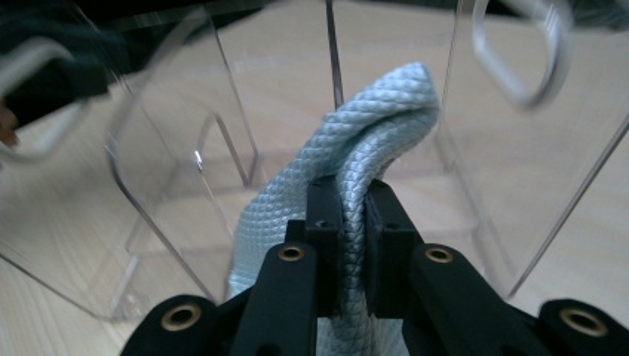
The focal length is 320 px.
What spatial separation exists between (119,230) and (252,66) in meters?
0.270

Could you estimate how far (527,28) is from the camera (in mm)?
389

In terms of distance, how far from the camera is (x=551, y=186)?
0.728 feet

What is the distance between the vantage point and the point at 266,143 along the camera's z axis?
30.5 centimetres

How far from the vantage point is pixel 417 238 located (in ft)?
0.239

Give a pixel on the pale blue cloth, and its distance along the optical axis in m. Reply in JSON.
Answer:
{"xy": [356, 140], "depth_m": 0.093}

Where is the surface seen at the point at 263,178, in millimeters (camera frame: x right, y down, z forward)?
(-43, 1, 271)

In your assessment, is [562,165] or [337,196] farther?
[562,165]

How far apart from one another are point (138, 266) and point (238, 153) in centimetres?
12.5

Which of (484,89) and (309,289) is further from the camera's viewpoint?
(484,89)

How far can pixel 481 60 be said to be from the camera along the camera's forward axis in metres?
0.354

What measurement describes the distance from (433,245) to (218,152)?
26.6 cm

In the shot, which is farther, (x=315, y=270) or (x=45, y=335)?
(x=45, y=335)

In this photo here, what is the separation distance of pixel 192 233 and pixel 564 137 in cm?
29.8

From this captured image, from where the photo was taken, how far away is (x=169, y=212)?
0.849ft

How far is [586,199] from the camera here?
0.691 feet

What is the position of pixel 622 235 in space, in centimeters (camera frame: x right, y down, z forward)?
(18.2, 3.4, 19.0)

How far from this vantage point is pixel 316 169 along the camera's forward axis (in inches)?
3.73
